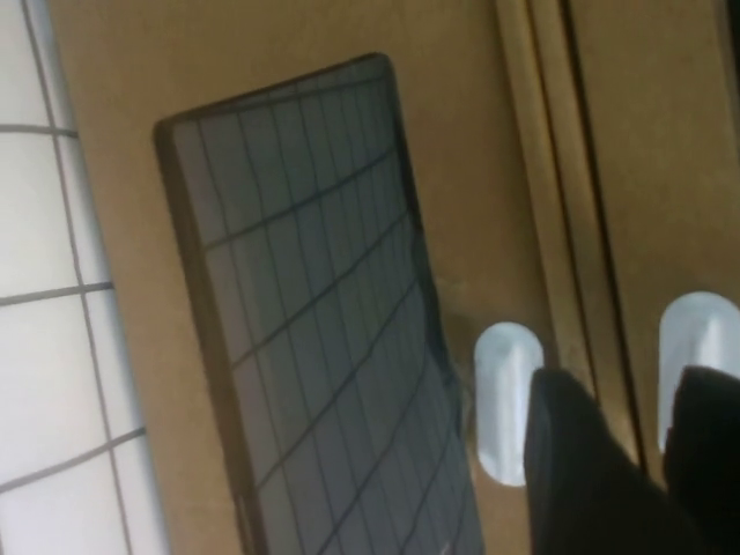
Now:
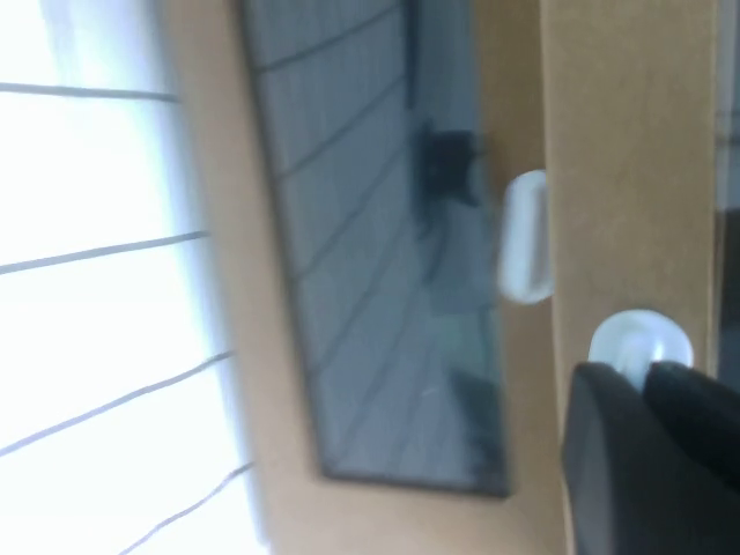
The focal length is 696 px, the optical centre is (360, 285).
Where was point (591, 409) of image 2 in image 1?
on the gripper
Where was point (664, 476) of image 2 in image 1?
on the gripper
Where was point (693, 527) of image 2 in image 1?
on the gripper
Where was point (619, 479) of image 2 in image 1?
on the gripper
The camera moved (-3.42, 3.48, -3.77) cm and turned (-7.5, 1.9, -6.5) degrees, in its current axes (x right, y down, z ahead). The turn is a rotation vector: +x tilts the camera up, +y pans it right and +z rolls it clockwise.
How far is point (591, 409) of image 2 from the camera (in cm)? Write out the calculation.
Same point in image 1: it moves with the camera, so can't triangulate
Depth ≈ 10.3 cm
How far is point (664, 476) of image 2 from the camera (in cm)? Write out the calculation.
Same point in image 1: it moves with the camera, so can't triangulate
Depth ≈ 7.2 cm
